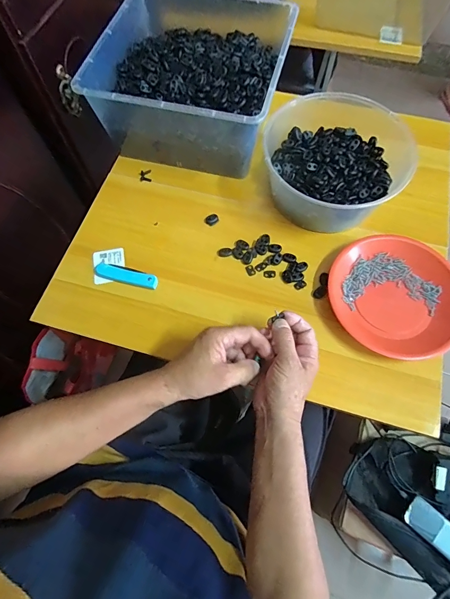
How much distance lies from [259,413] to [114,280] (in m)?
0.31

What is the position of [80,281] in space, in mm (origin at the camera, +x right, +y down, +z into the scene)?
(-227, -29, 536)

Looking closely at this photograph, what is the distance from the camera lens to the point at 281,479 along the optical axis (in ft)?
1.20

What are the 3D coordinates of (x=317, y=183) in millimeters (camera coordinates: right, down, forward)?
(147, -186, 544)

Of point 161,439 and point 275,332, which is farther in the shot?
point 161,439

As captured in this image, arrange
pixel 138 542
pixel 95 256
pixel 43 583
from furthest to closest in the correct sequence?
pixel 95 256, pixel 138 542, pixel 43 583

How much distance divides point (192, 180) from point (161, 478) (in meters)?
0.49

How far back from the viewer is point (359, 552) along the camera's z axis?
0.84 metres

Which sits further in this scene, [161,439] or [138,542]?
[161,439]

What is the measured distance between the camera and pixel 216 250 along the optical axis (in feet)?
1.83

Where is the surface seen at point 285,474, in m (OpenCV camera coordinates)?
(0.065, 0.188, 0.366)

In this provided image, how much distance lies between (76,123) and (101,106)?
0.14 meters

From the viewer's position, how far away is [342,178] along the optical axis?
55.0cm

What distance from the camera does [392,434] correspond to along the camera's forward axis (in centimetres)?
68.7

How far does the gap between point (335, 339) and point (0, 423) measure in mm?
429

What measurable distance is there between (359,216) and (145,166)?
15.37 inches

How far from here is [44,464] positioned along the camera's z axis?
361 millimetres

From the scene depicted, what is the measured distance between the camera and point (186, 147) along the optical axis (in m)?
0.59

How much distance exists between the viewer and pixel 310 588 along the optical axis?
32.3 centimetres

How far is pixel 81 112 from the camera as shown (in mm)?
655

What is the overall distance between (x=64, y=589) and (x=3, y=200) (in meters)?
0.62

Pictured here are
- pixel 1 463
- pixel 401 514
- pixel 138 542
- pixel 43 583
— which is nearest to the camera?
pixel 43 583

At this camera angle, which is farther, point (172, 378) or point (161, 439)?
point (161, 439)
